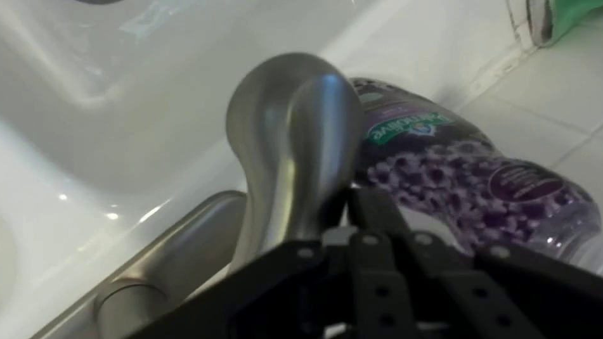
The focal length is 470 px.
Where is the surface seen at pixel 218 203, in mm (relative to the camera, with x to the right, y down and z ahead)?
(-68, 27, 375)

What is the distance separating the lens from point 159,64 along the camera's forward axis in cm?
50.2

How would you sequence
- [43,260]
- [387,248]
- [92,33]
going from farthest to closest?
[92,33] > [43,260] > [387,248]

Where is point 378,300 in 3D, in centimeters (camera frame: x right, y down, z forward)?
(1.6, 2.7, 9.5)

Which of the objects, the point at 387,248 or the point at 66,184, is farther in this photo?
the point at 66,184

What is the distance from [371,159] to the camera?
27.7cm

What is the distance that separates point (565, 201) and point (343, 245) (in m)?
0.129

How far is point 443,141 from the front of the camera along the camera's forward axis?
0.265 m

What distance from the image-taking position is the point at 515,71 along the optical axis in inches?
17.09

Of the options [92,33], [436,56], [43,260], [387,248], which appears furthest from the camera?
[92,33]

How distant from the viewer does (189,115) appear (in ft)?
1.387

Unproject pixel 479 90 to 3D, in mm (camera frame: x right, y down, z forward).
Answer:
(163, -73, 434)

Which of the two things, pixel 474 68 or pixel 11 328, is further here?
pixel 474 68

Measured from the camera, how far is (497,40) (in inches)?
16.53

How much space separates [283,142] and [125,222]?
243 mm

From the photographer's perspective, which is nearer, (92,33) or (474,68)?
(474,68)

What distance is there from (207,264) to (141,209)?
0.246 feet

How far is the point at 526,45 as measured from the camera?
43.6 centimetres

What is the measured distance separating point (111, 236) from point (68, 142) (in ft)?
0.361

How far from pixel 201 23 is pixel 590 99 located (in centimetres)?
37.3

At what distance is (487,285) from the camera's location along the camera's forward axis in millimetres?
101

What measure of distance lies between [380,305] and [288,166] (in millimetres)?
80

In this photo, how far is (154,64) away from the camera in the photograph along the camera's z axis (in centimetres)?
50.1
